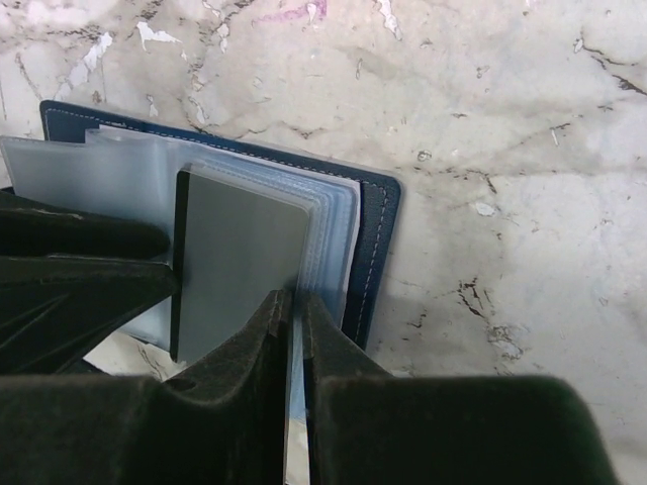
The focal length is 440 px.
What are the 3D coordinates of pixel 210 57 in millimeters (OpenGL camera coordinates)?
(-39, 64, -150)

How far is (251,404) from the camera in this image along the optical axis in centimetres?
7.0

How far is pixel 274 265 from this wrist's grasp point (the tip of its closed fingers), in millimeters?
18

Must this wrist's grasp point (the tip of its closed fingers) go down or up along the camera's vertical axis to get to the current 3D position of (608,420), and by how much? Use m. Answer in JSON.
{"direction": "down", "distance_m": 0.033}

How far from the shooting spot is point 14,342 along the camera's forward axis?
140 mm

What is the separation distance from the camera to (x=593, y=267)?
0.120 metres

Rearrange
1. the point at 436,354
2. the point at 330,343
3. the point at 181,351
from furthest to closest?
the point at 181,351, the point at 436,354, the point at 330,343

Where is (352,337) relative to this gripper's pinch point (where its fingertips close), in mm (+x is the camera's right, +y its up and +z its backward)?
(19, -15, -9)

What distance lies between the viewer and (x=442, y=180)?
130 mm

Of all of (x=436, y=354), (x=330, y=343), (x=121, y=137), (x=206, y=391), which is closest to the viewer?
(x=206, y=391)

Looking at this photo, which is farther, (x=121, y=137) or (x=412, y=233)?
(x=121, y=137)

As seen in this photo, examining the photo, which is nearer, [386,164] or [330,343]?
[330,343]

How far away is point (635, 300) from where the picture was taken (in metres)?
0.119

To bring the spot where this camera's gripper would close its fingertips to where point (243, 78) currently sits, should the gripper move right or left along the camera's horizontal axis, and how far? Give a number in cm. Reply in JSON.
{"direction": "left", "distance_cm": 1.8}

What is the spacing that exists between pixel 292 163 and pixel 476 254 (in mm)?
66

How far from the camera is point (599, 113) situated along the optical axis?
4.32 inches

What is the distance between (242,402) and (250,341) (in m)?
0.036

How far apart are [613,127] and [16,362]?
7.56 inches

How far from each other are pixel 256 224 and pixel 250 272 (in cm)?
1.9

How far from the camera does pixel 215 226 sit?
0.545 ft

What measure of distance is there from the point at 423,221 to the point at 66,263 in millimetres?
116

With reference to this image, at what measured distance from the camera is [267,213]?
0.507 feet

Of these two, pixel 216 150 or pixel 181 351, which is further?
pixel 181 351

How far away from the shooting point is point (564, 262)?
0.405 ft

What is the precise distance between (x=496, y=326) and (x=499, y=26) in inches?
3.36

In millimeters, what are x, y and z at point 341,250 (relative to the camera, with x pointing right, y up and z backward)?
(6, -3, -148)

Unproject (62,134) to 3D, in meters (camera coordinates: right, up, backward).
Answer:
(-0.117, 0.048, -0.192)
